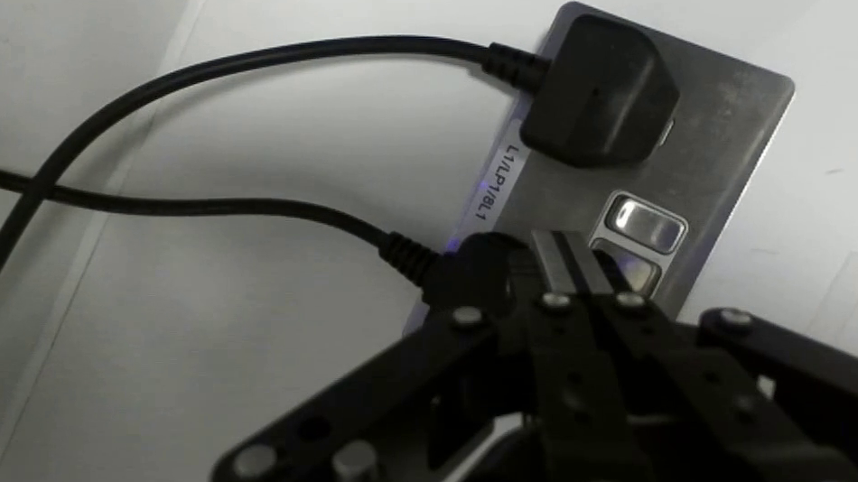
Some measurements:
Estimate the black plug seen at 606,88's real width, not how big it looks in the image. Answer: 4.3 centimeters
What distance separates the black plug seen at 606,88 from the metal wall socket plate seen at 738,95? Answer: 4.9 centimeters
